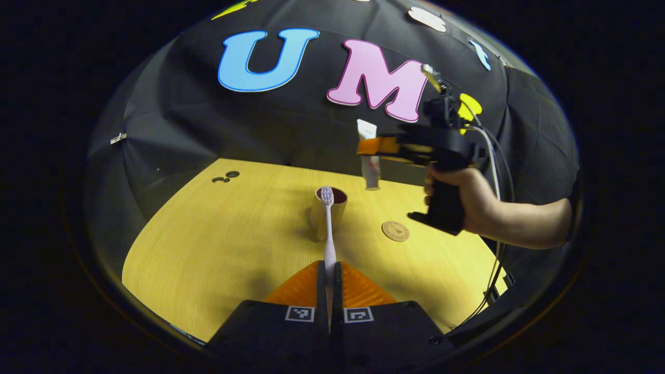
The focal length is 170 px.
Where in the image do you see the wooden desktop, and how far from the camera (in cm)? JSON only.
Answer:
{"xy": [217, 244], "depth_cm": 27.8}

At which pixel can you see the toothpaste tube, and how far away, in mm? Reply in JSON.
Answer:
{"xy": [369, 160], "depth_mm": 255}

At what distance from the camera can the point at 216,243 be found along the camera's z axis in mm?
278

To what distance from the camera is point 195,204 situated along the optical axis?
35.3 centimetres

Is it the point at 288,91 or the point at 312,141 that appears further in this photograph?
the point at 312,141

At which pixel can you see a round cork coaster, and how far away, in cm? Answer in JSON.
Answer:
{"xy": [395, 231], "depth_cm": 43.3}

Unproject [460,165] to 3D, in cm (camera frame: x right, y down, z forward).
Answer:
(13.7, -3.0, 13.6)

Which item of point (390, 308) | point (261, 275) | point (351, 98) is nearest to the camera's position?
point (390, 308)

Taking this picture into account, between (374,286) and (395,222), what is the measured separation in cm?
41.2

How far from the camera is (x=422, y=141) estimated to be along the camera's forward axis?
13.9cm

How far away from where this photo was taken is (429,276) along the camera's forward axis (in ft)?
0.930

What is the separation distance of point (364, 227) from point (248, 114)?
561 millimetres

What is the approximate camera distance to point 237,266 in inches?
9.89

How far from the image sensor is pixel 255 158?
0.619 metres

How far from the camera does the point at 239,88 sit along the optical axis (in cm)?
38.2

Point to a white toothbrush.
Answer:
[329,228]

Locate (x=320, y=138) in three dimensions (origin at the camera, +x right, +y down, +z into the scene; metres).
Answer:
(-0.039, -0.213, 0.579)

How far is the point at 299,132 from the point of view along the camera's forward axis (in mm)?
554

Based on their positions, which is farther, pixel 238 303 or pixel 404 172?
pixel 404 172

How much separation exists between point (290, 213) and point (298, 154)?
0.300 m

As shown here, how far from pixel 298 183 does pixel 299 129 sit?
0.718 ft
